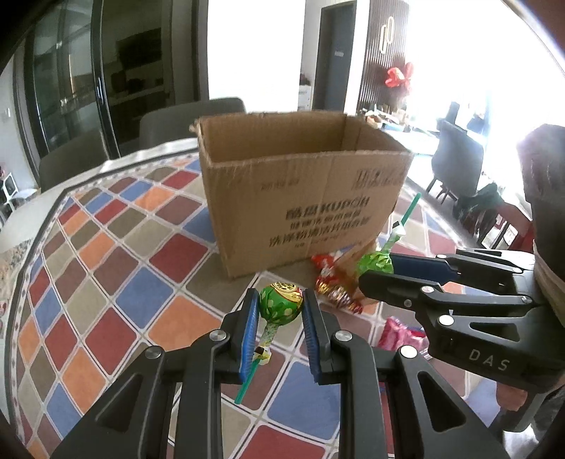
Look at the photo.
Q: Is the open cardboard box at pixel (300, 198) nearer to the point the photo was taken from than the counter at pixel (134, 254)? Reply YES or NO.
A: YES
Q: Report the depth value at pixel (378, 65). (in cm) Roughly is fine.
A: 173 cm.
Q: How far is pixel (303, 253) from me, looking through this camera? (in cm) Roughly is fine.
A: Its depth is about 27 cm.
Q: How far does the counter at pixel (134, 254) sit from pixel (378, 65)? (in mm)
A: Approximately 2876 mm.
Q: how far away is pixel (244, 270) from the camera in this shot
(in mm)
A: Depth: 249 mm.
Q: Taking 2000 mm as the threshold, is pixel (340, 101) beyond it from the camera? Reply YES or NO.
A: YES
